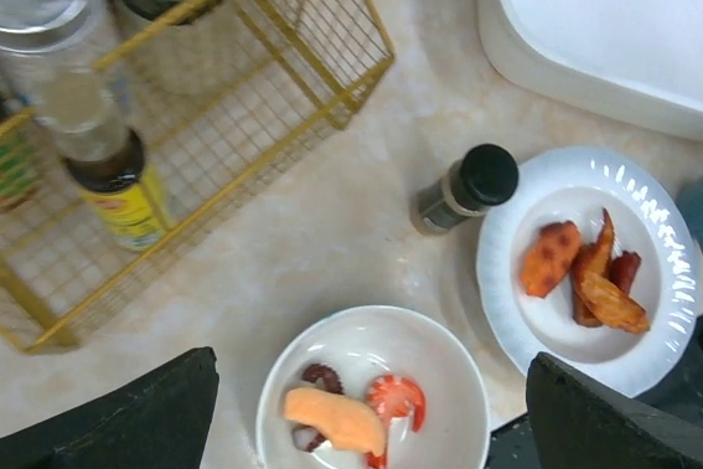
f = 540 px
To tow the spice bottle located at 475,185 further from the centre of the photo, which side of it should the rope be tied to, left or right? right
Which side of the spice bottle located at 475,185 is its far side from the gripper, left or right, as the camera sees it? right
Would the basket located at 30,264 sit on the left once the photo is rotated through 180 degrees? no
